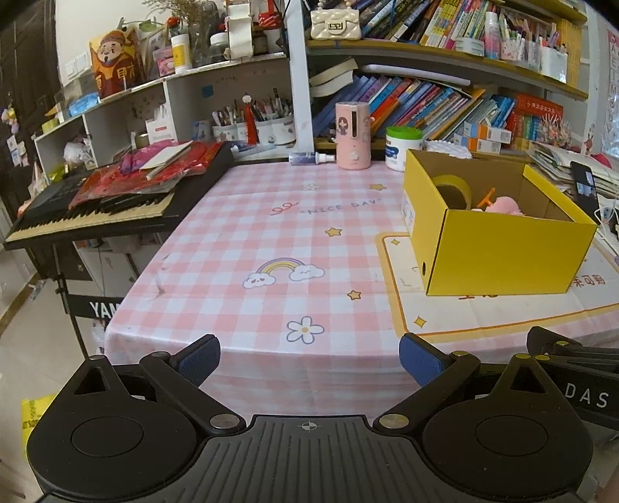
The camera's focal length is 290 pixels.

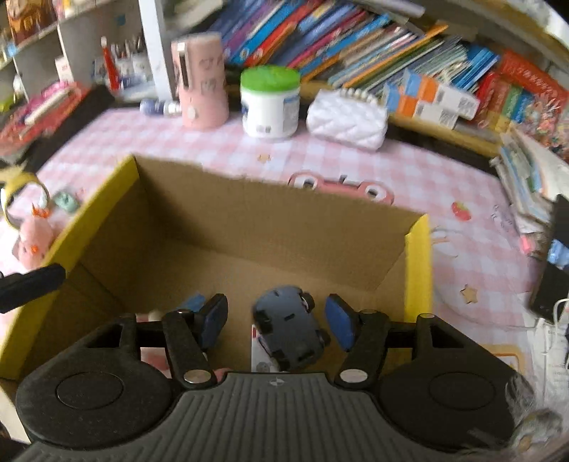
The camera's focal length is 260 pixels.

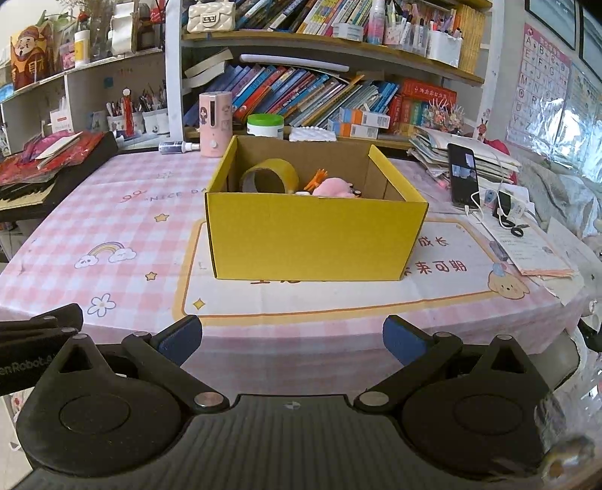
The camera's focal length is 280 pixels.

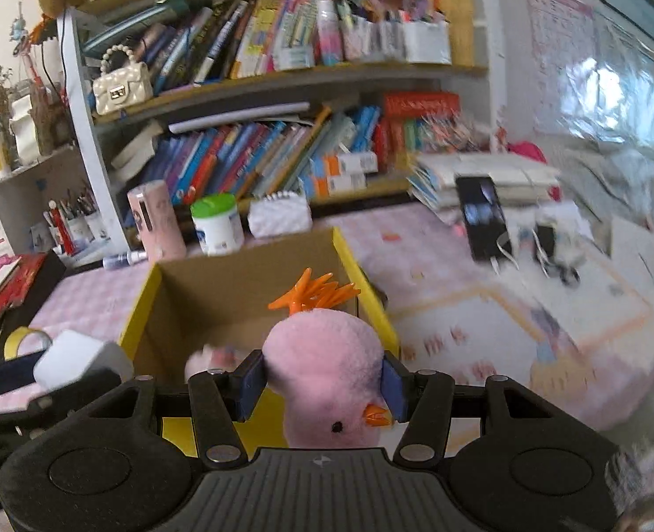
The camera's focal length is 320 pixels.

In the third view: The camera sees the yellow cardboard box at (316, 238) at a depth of 0.307 m.
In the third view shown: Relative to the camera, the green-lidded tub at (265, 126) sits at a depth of 0.629 m.
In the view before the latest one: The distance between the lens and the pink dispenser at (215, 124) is 0.618 m.
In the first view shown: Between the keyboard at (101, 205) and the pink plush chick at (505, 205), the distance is 0.832 m.
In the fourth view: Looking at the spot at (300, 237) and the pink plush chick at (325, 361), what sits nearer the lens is the pink plush chick at (325, 361).
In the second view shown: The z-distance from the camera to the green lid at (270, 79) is 0.348 m.
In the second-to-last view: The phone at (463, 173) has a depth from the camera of 0.552 m.
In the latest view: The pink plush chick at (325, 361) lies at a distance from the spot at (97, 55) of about 0.809 m.
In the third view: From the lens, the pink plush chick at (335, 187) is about 0.412 m away.
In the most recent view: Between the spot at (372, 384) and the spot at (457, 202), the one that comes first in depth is the spot at (372, 384).
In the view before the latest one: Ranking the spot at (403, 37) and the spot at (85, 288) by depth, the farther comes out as the spot at (403, 37).
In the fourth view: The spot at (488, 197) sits 0.527 m from the camera.
